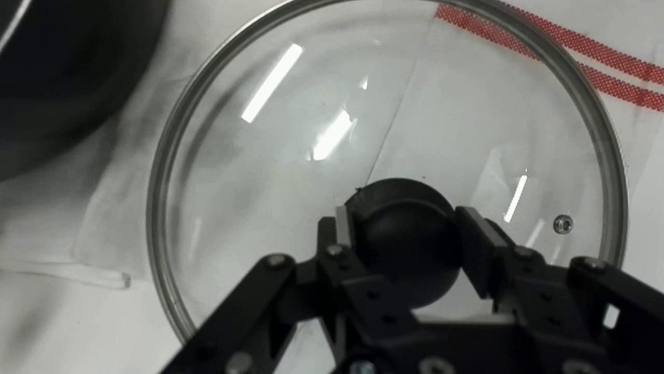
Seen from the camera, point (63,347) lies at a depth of 9.2 inches.
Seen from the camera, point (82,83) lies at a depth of 6.9 inches.
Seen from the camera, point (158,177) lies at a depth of 7.8 inches.
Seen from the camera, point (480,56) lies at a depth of 8.7 inches.
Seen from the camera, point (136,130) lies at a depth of 8.9 inches.
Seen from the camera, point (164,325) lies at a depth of 9.1 inches.
